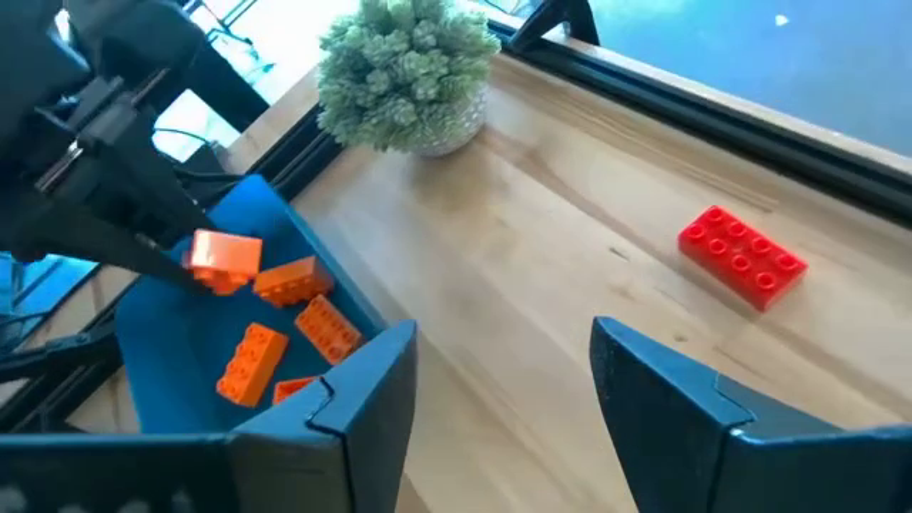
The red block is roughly 38 millimetres across.
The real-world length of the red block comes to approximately 66 millimetres.
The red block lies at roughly 278 millimetres from the camera.
